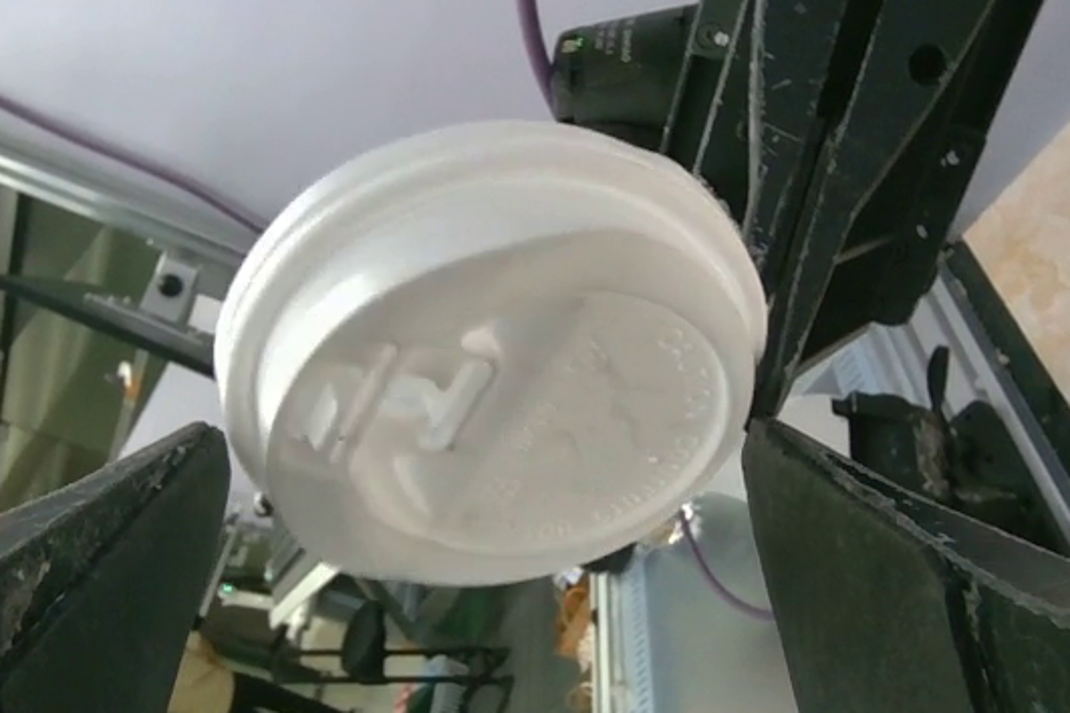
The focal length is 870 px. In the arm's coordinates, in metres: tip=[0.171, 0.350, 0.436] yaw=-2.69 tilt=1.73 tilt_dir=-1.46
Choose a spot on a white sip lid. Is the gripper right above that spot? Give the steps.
White sip lid: pixel (492, 325)
Where the gripper would land: right of the picture
Gap right in the picture ≈ 0.029 m, after correcting for the viewing angle (in raw pixels, the point is left of the landing spot)
Gap up in the picture ≈ -0.016 m
Picture right, in the arm's axes = (cos(yaw), sin(yaw)) = (cos(-2.69), sin(-2.69)) = (-0.900, -0.436)
Picture up, in the arm's axes = (-sin(yaw), cos(yaw)) = (0.436, -0.900)
Move = gap right × picture right + gap up × picture up = 0.029 × (-0.900, -0.436) + (-0.016) × (0.436, -0.900) = (-0.033, 0.002) m
Goal = tip + move = (0.171, 0.350) + (-0.033, 0.002) = (0.138, 0.352) m
Distance to move = √((-0.033)² + 0.002²) = 0.033 m
Lined up (within 0.02 m)? 0.033 ≥ 0.02, so no
